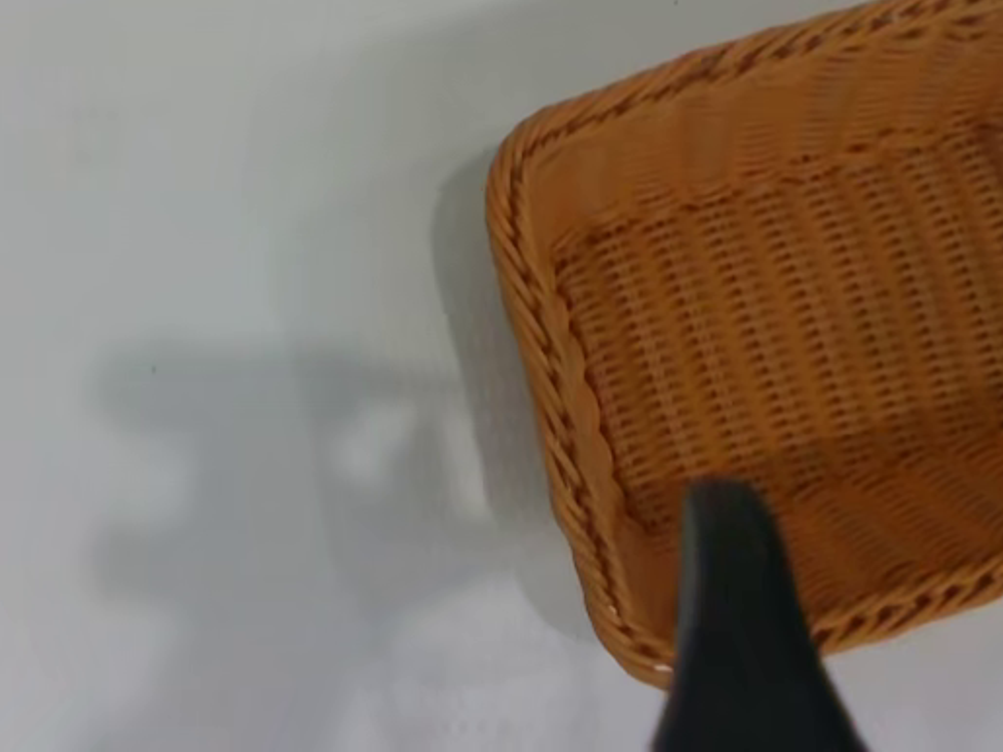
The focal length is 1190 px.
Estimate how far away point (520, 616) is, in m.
0.47
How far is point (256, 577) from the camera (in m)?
0.46
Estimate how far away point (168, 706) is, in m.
0.45
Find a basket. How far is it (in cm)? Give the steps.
Pixel: (532, 304)
Edges: (778, 28), (924, 624)
Size in pixels = sqrt((924 - 778)^2 + (624 - 28)^2) = 614 px
True size ≈ 20.7 cm
Distance = focal length * true size / size in pixels = 1190 * 20.7 / 614 = 40.1 cm
